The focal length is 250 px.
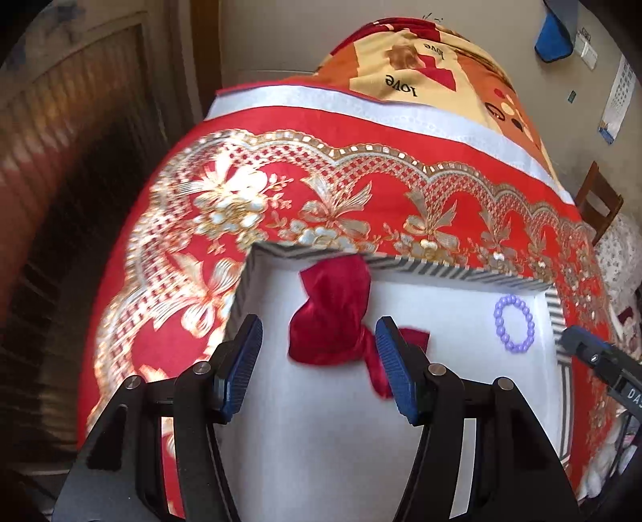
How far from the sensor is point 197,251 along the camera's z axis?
7.87 inches

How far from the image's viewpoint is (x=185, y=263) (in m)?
0.19

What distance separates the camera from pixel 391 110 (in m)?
0.27

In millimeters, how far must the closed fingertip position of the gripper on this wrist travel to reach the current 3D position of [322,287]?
37

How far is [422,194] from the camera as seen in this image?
0.804 feet

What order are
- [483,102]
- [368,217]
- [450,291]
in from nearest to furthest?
[450,291], [368,217], [483,102]

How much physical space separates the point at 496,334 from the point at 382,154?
0.23m

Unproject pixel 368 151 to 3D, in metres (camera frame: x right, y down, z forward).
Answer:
(0.056, -0.123, 0.251)

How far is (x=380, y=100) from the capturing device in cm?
26.7

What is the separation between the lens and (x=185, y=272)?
0.19m

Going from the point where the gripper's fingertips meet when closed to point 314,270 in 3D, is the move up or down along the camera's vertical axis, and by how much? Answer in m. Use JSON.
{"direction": "up", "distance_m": 0.030}

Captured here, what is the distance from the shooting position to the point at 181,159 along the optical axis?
237 millimetres

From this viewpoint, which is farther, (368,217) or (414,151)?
(414,151)

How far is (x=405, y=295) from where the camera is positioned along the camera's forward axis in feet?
0.65

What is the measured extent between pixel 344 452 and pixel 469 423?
0.11m

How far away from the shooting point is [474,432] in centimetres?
14.0

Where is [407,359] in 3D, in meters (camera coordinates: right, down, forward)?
(0.033, 0.036, 0.083)

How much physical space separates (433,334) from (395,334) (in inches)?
4.28

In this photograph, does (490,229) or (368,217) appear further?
(490,229)

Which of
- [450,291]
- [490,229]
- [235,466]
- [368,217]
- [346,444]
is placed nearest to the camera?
[235,466]

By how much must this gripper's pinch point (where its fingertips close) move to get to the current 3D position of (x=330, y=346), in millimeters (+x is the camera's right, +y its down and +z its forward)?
(8, 20, 26)

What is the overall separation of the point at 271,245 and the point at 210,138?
0.18 m

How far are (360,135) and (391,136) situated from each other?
0.130 feet

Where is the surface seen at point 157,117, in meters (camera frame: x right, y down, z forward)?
(-0.310, -0.282, 0.345)

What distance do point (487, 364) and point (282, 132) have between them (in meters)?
0.31

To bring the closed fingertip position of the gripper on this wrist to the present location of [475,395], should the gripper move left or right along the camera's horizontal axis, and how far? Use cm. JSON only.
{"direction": "right", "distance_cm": 5.5}

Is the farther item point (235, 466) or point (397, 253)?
point (397, 253)
